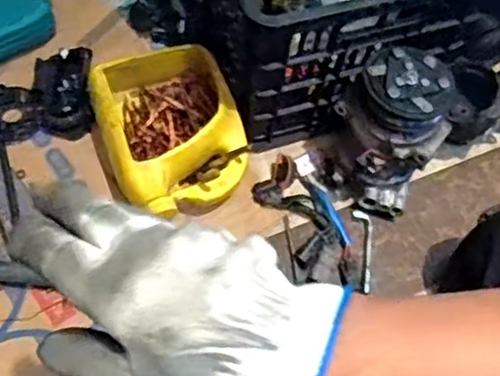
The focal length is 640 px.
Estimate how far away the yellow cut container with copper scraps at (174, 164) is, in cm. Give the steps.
Opposite edges: (158, 49), (199, 209)
Actual size ≈ 22.7 cm
Size in the image = √((199 - 158)² + (209 - 49)²) = 165 px
Depth = focal length · actual size / size in the image = 640 · 22.7 / 165 = 88.0 cm
